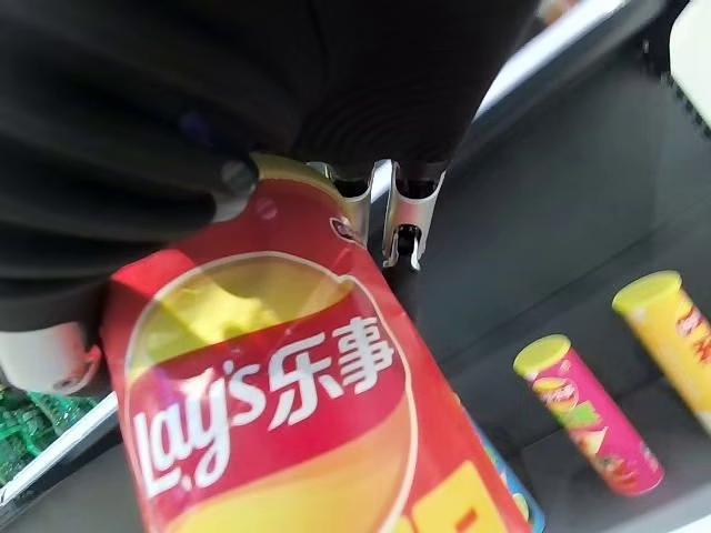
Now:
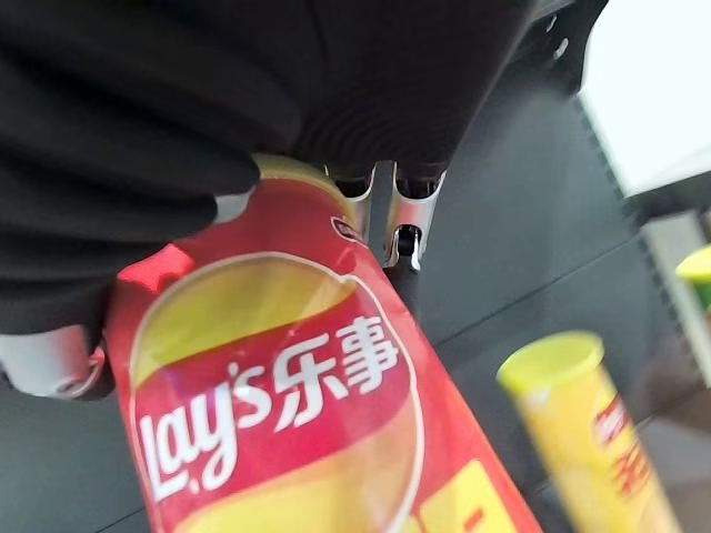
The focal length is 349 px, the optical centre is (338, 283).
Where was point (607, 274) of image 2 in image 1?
out of view
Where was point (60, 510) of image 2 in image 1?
hidden
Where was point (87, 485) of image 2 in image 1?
hidden
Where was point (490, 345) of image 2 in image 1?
[623, 276]
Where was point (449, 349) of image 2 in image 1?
[585, 283]
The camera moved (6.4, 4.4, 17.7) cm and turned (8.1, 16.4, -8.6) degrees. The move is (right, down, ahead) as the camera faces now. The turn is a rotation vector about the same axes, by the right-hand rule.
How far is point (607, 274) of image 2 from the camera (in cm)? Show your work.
In image 1: out of view, so can't triangulate
Depth by eye ≈ 41.4 cm
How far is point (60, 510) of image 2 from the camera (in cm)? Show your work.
In image 1: hidden, so can't triangulate
Depth by eye ≈ 47.3 cm
